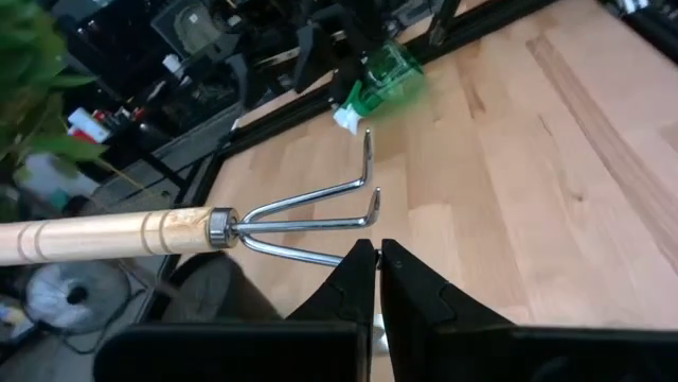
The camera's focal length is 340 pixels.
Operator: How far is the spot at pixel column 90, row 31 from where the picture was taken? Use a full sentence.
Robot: The spot at pixel column 90, row 31 has a depth from the camera of 290.3 cm.
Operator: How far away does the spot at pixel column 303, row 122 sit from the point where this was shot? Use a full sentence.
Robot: The image puts the spot at pixel column 303, row 122 at a depth of 69.6 cm.
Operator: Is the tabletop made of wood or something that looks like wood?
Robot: Yes, it looks like wood.
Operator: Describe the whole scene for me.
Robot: A black gripper is in front of a light wooden tabletop, with a metal-pronged garden tool close to the camera. A green bottle lies farther back near the table's dark edge. Green leaves show at the upper left, and the area beyond the table is dark and cluttered.
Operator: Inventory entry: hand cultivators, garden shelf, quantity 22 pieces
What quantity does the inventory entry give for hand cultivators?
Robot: The entry gives a quantity of 22 pieces.
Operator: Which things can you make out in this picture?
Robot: There is a small hand rake, a green bottle with a white tip, a wooden tabletop, black gripper jaws, some green leaves and a clutter of items in the background.
